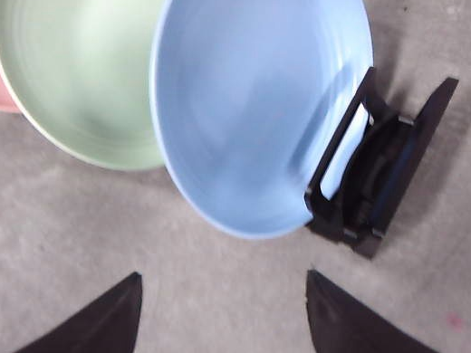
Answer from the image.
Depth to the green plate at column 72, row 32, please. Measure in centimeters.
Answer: 32.1 centimeters
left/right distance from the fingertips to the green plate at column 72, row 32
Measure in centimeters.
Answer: left by 11.7 centimeters
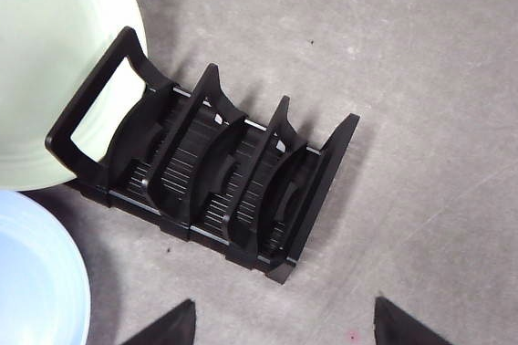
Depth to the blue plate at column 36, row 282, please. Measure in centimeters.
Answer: 30.4 centimeters
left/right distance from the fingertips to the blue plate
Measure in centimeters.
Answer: left by 18.3 centimeters
